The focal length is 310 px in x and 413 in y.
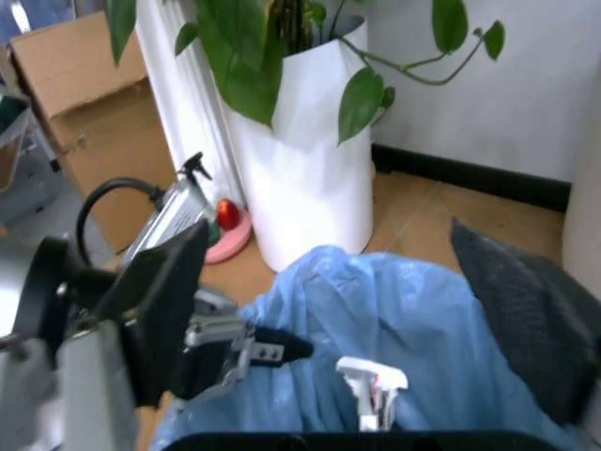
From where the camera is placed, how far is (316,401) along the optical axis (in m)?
0.249

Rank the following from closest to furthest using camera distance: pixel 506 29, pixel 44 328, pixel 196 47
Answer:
1. pixel 44 328
2. pixel 506 29
3. pixel 196 47

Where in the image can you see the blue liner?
(404,329)

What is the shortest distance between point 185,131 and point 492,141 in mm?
880

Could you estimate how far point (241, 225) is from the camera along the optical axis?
99.3 centimetres

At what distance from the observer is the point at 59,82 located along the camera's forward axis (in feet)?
2.678

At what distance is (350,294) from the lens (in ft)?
0.746

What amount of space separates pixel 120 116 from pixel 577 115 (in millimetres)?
1217

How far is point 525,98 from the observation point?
711 millimetres

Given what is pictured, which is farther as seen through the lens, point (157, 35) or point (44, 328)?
point (157, 35)

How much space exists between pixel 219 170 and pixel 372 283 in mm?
817

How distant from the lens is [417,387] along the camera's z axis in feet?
0.762

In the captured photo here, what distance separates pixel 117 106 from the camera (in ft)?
3.114

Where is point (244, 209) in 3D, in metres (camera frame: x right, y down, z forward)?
(-0.179, -0.045, 1.042)

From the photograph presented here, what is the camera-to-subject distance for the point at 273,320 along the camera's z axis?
0.230 metres

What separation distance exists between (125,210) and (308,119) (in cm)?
76.5

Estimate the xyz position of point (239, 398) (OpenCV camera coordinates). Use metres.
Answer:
(-0.041, 0.092, 0.218)

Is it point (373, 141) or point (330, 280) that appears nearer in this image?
point (330, 280)
